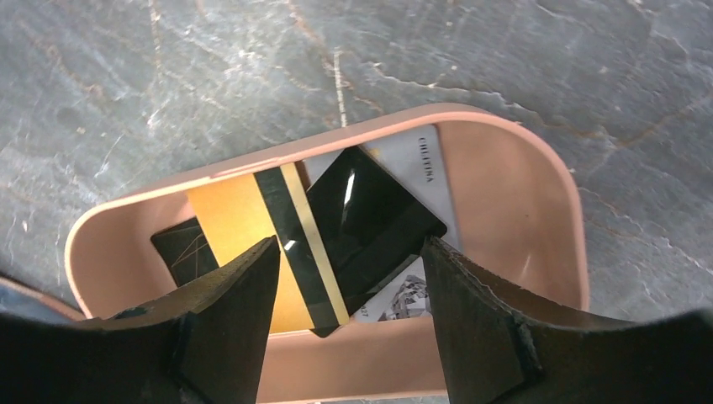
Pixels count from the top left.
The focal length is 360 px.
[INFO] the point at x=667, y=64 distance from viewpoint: 12.3 centimeters
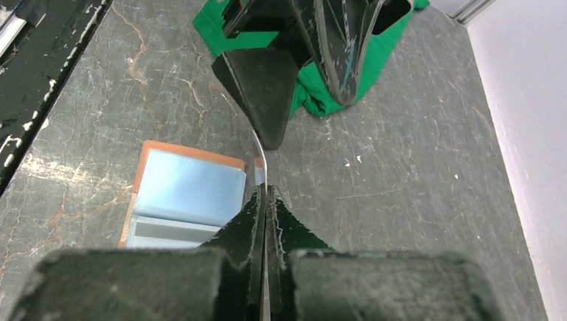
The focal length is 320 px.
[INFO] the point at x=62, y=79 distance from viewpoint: 29.7 centimeters
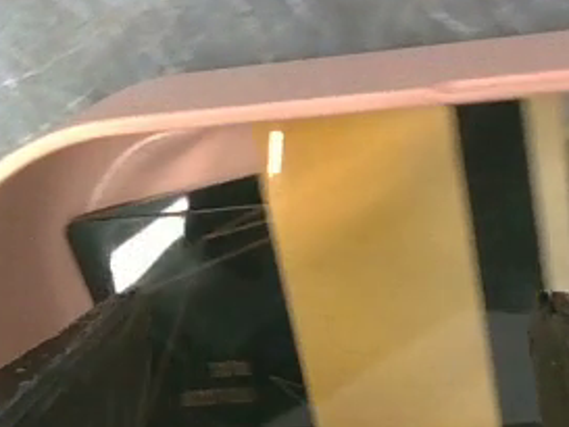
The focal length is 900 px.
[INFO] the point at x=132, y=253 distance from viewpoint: 17.5 centimeters
